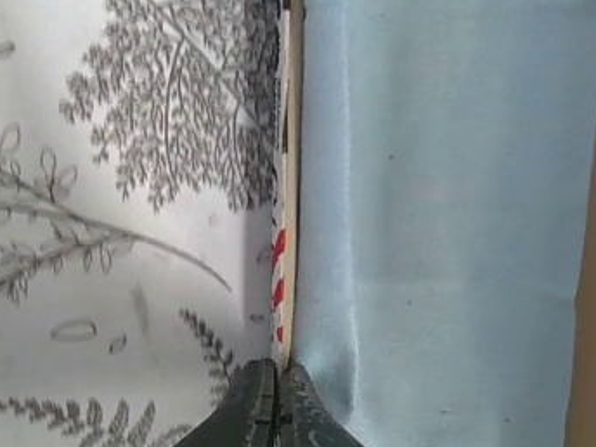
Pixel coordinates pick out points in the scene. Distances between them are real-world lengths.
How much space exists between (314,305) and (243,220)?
2.4cm

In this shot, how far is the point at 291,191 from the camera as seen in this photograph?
14.5cm

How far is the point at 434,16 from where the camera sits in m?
0.147

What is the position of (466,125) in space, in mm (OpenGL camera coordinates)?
(37, 21, -154)

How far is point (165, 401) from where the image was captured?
144mm

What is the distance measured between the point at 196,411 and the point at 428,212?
0.225ft

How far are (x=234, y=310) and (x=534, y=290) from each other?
6.9 centimetres

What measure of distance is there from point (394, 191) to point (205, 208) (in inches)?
1.62

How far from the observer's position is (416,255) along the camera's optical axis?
0.506 feet

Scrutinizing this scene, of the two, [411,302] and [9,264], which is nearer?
[9,264]

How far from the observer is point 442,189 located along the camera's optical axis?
15.4 cm

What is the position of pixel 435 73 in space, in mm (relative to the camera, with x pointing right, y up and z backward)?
(30, 32, -149)

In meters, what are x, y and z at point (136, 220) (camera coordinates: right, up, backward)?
(-0.032, 0.000, -0.135)

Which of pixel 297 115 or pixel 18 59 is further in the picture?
pixel 297 115

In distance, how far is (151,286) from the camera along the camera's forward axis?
0.138 metres

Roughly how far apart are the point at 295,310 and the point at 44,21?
7.4 centimetres

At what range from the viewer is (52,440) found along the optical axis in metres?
0.134

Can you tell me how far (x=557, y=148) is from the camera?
0.495 ft

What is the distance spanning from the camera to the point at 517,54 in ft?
0.494

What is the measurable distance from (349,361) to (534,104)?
0.070 meters
